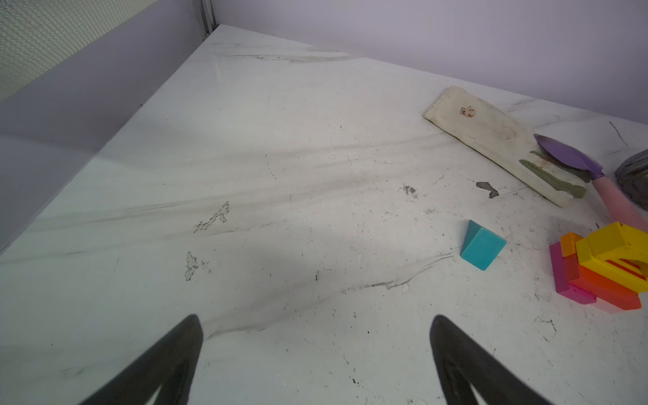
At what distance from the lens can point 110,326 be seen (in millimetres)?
200

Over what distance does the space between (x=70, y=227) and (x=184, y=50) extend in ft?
1.209

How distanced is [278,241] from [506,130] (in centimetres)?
42.0

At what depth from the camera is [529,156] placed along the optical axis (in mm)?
366

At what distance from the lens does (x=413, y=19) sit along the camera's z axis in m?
0.439

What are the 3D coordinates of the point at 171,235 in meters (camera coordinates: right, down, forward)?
(-0.158, 0.037, 0.248)

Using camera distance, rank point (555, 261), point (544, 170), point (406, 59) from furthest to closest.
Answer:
point (406, 59)
point (544, 170)
point (555, 261)

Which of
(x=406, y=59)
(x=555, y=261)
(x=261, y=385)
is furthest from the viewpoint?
(x=406, y=59)

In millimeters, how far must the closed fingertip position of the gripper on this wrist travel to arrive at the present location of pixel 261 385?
143

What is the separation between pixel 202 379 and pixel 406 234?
0.801 ft

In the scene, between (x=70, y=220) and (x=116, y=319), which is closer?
(x=116, y=319)

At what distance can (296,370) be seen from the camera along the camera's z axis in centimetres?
19.8

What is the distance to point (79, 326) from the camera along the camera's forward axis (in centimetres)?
19.8

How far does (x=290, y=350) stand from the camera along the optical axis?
0.675ft

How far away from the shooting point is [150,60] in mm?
382

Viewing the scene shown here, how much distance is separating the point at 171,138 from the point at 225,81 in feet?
0.467

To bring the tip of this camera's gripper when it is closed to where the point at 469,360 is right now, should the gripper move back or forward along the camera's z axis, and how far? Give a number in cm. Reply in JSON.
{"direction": "back", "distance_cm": 2.3}

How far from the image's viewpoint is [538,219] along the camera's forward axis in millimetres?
313

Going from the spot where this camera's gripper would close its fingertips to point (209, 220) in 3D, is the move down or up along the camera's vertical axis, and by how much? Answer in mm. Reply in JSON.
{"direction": "up", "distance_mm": 28}

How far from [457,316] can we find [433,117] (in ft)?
0.968

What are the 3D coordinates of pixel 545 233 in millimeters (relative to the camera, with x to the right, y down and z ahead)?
(303, 42, 303)

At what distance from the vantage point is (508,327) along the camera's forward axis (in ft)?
0.773

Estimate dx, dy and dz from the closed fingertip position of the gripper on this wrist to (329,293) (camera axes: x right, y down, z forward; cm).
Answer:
(1.3, 3.9, 14.0)

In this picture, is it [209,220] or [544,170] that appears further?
[544,170]

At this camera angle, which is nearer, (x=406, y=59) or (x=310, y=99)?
(x=310, y=99)

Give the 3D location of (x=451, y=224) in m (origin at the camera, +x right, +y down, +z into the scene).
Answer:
(0.171, 0.030, 0.293)

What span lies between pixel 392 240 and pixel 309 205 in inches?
4.25
